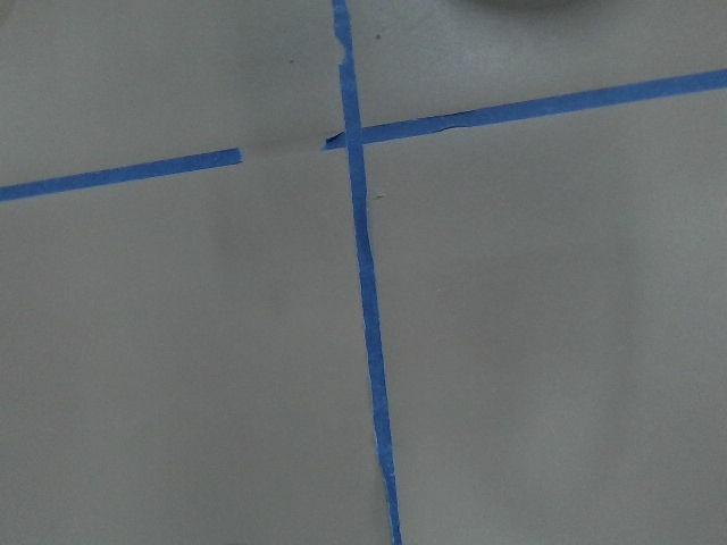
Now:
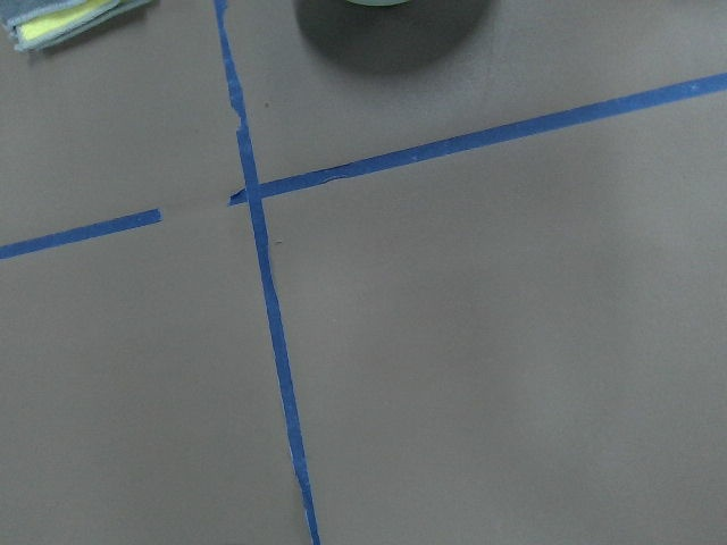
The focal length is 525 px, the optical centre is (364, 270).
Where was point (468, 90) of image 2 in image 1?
[621, 35]
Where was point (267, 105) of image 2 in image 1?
[378, 36]
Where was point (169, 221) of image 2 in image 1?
[251, 164]
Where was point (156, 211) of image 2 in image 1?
[235, 151]
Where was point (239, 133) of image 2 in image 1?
[342, 67]
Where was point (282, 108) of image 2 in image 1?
[396, 41]
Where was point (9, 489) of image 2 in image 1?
[38, 457]
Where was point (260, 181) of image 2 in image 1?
[363, 124]
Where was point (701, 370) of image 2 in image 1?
out of view
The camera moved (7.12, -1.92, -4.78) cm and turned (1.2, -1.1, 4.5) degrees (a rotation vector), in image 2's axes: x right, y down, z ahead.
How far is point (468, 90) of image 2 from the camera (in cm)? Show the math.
In image 1: (621, 35)
Lens distortion: small
Corrected for the turn = (621, 35) rotated by (-1.2, 1.1, -4.5) degrees = (612, 26)
Shift in x = 612 − 468 = 144 px
Pixels from centre = 612 − 364 = 248 px
Depth = (focal length × move right − pixels from centre × move ahead) / shift = (525 × 7.12 − 248 × (-4.78)) / 144 = (3738 − (-1185.44)) / 144 = 4923.44 / 144 = 34.2 cm
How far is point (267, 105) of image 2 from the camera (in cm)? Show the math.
In image 1: (378, 36)
Lens distortion: small
Corrected for the turn = (378, 36) rotated by (-1.2, 1.1, -4.5) degrees = (370, 48)
Shift in x = 370 − 267 = 103 px
Pixels from centre = 370 − 364 = 6 px
Depth = (focal length × move right − pixels from centre × move ahead) / shift = (525 × 7.12 − 6 × (-4.78)) / 103 = (3738 − (-28.68)) / 103 = 3766.68 / 103 = 36.6 cm
